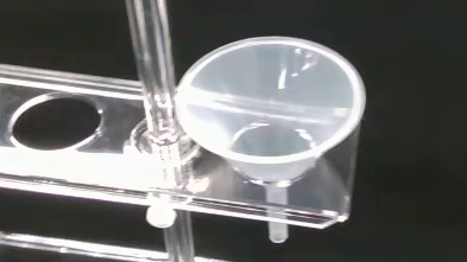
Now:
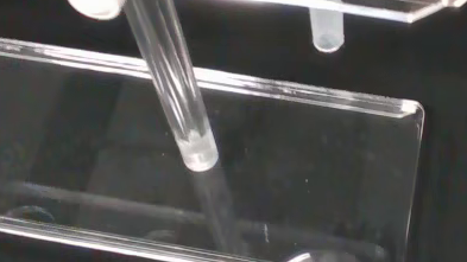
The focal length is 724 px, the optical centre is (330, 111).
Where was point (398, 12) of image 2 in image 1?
[315, 224]
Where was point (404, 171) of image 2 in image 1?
out of view
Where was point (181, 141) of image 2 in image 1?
out of view
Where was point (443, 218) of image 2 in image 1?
out of view
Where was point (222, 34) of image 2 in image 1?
[200, 232]
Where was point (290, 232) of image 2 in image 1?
out of view
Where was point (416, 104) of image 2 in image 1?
out of view
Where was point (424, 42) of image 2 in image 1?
[336, 235]
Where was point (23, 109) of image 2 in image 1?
out of view
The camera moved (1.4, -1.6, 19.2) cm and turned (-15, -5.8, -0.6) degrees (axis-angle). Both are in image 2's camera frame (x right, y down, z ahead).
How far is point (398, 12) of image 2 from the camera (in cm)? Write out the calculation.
Same point in image 1: (315, 224)
Lens distortion: small
With the camera's turn undone = (315, 224) rotated by (15, 5.8, 0.6) degrees = (389, 33)
Disparity in y = 33 - 12 = 21 px
Pixels from centre = 33 - 111 = -78 px
Depth = (focal length * move down - pixels from centre * move ahead) / disparity = (724 * (-1.6) - (-78) * 19.2) / 21 = (-1158.4 - (-1497.6)) / 21 = 339.2 / 21 = 16.2 cm
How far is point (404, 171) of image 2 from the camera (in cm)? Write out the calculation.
Same point in image 1: out of view, so can't triangulate
Depth ≈ 33.6 cm
